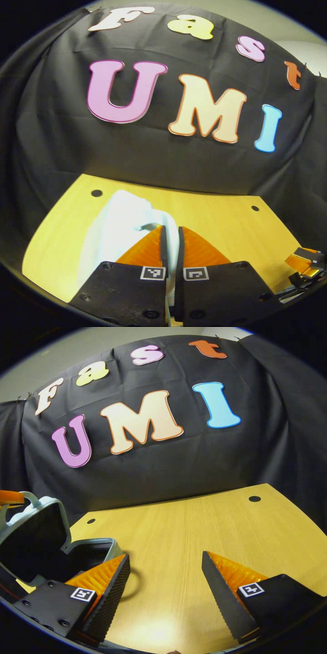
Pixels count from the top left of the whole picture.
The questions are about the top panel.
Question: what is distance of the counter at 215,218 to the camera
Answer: Depth: 54.6 centimetres.

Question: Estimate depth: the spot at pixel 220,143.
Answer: About 61.3 centimetres.

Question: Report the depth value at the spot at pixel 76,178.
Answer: The camera is 66.0 centimetres from the spot at pixel 76,178.

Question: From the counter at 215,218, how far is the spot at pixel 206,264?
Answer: Estimated: 54.7 centimetres.

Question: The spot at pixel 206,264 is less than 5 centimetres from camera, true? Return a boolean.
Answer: False

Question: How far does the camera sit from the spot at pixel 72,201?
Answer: Maybe 48.1 centimetres.

